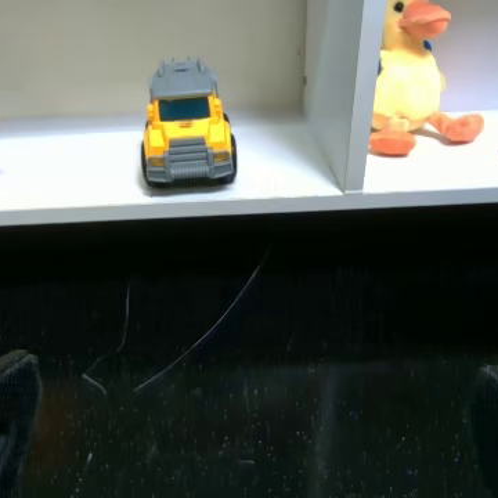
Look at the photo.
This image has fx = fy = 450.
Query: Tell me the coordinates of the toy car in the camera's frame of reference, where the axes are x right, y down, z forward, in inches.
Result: (-1.0, -2.4, 10.8)
